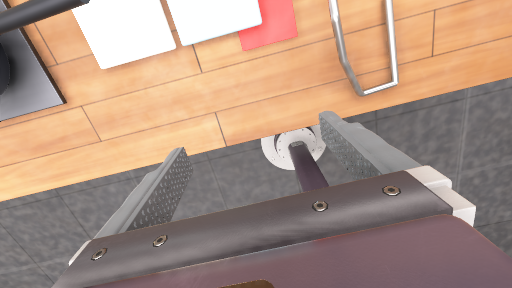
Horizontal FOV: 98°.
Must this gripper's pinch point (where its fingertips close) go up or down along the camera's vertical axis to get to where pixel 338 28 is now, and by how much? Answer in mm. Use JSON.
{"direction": "up", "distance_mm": 151}

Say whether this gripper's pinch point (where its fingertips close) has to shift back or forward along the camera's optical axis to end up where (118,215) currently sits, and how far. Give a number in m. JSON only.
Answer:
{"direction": "back", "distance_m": 0.075}

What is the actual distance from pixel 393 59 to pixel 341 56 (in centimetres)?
10.7

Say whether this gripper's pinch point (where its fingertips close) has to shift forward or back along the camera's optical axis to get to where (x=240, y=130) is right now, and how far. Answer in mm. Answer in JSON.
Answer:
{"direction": "forward", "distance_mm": 233}

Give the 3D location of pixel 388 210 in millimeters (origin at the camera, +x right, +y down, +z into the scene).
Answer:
(35, 17, 59)

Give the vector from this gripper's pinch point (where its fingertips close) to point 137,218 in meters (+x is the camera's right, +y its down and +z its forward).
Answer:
(-0.055, 0.037, -0.077)

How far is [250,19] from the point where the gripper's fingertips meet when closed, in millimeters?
239

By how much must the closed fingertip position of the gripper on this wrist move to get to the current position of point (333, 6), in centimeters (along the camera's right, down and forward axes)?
(10.1, -17.4, 10.1)

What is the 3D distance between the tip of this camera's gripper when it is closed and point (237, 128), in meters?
0.235

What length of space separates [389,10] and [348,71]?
0.106 metres

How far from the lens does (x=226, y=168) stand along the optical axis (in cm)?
133.5

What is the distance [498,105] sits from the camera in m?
1.220

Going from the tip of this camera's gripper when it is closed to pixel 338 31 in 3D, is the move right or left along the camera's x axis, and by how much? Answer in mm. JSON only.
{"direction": "right", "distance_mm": 112}

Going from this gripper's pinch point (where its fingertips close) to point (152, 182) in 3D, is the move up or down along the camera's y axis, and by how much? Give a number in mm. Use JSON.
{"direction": "down", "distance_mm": 24}

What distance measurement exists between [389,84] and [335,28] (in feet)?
0.509

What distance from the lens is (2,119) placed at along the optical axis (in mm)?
390

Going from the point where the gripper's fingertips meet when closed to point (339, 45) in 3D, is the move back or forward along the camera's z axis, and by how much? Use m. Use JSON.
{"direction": "forward", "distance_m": 0.129}

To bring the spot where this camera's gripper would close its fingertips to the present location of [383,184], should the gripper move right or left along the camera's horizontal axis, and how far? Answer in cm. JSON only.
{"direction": "right", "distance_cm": 4.1}

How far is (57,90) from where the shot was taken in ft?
1.234

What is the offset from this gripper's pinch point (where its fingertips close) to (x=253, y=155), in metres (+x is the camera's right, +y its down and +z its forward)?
(-0.012, 0.067, 1.119)
